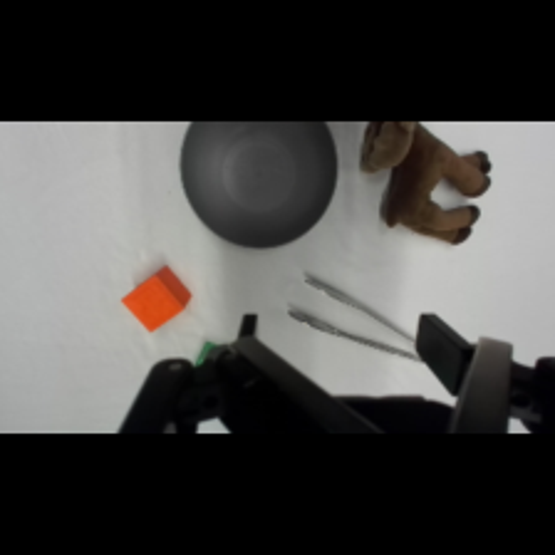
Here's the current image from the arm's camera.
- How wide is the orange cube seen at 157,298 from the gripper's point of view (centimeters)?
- Probably around 6.7 cm.
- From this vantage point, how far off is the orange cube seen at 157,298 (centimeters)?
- Estimated at 37.7 cm.
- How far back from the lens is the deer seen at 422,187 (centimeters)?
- About 36.4 cm from the camera.
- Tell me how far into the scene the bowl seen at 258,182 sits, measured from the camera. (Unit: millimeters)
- Depth: 393 mm.
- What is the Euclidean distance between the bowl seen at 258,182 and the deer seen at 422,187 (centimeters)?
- Estimated: 20.3 cm.
